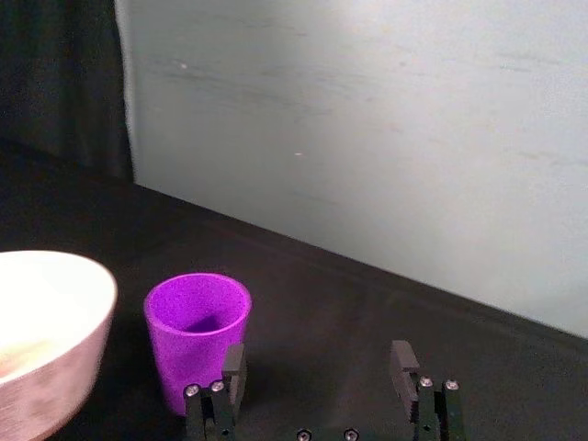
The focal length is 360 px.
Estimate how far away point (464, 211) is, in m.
0.673
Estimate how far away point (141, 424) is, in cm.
24.2
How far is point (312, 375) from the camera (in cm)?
30.1
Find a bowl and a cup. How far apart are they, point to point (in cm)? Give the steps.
Bowl: at (58, 296), depth: about 27.0 cm
Cup: at (197, 312), depth: about 26.6 cm
Difference across the image: about 10.7 cm
Depth difference = 27.0 - 26.6 = 0.4 cm
Total distance = sqrt(difference across the image^2 + depth difference^2) = sqrt(10.7^2 + 0.4^2) = 10.7 cm
